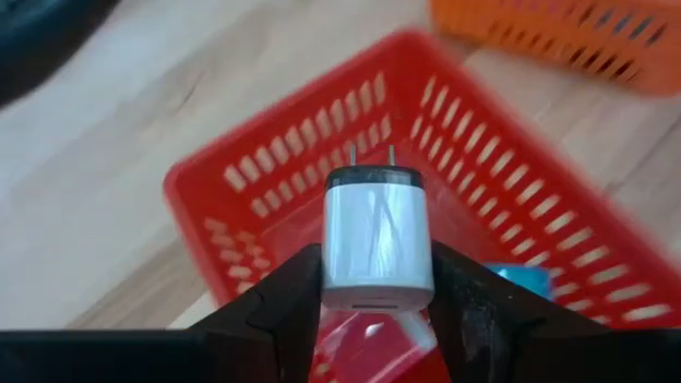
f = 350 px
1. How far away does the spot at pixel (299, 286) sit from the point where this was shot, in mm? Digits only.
75
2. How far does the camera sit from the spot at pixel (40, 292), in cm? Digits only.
17.6
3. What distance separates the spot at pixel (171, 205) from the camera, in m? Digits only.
0.120
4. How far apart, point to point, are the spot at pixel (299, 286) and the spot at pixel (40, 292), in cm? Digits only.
17.7
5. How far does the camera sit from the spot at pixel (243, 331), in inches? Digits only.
2.2
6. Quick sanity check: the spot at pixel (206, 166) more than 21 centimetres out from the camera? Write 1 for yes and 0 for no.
0
